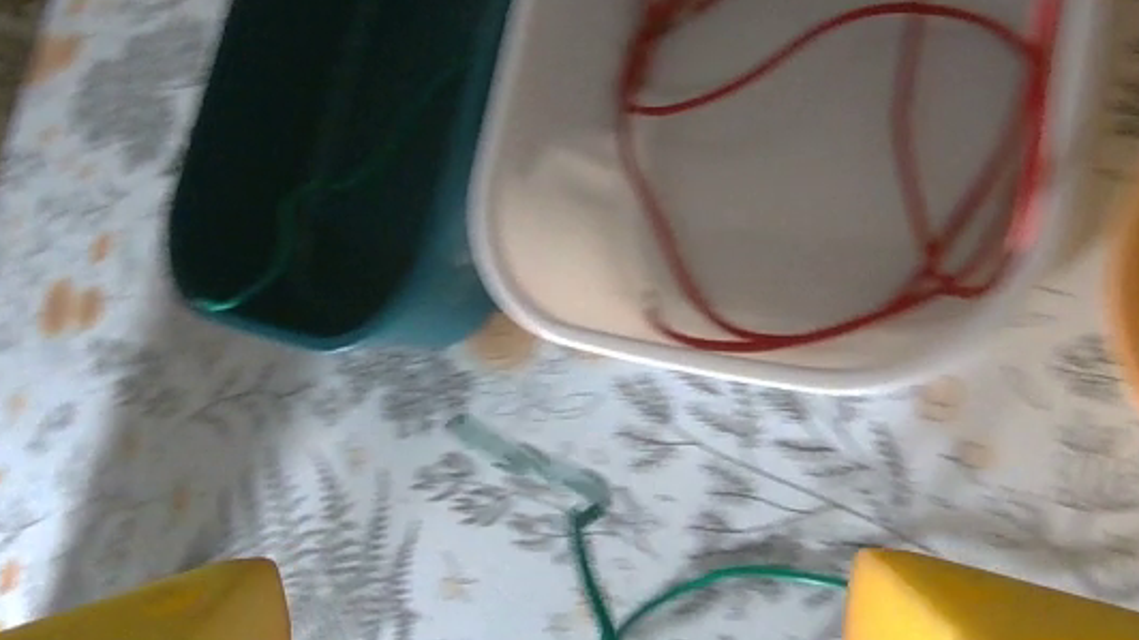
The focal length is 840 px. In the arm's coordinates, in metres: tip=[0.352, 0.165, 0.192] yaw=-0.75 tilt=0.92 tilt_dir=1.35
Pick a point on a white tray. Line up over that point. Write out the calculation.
White tray: at (829, 215)
Where the gripper would land: (909, 566)
Error right in the picture ≈ -0.008 m
Error up in the picture ≈ 0.106 m
Picture right, in the arm's axes = (cos(yaw), sin(yaw)) = (cos(-0.75), sin(-0.75)) = (0.732, -0.682)
Picture up, in the arm's axes = (-sin(yaw), cos(yaw)) = (0.682, 0.732)
Move = error right × picture right + error up × picture up = -0.008 × (0.732, -0.682) + 0.106 × (0.682, 0.732) = (0.066, 0.083) m
Target = tip + move = (0.352, 0.165) + (0.066, 0.083) = (0.418, 0.248) m
Length of the move = √(0.066² + 0.083²) = 0.106 m
Lined up before the move (within 0.02 m)? 0.106 ≥ 0.02, so no
